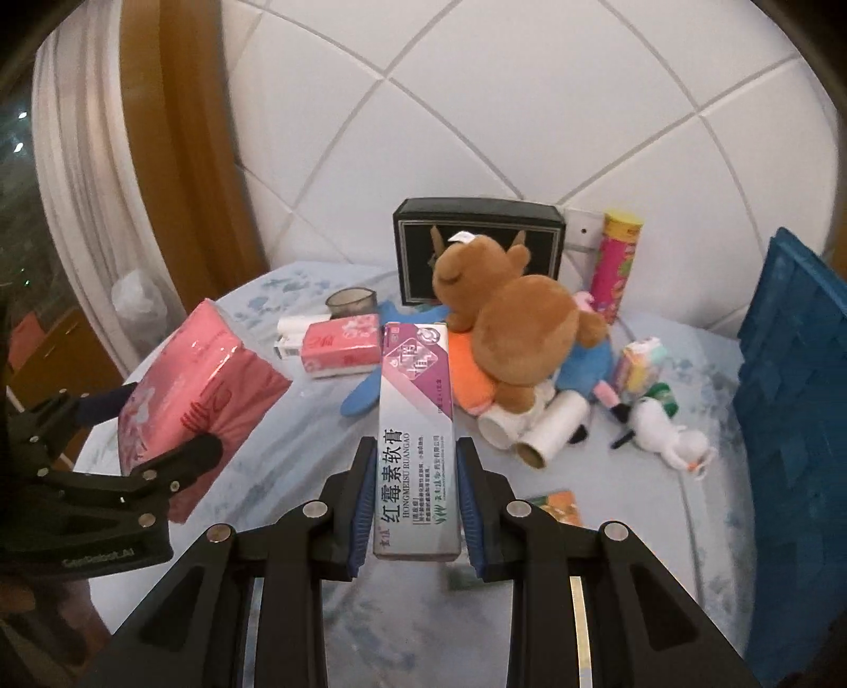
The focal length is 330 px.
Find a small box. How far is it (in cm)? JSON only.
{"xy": [416, 514], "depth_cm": 11.0}
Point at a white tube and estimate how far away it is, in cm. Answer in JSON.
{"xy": [566, 412], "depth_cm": 34.8}
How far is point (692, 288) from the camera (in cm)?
49.1
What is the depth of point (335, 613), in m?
0.238
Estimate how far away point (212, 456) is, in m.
0.132
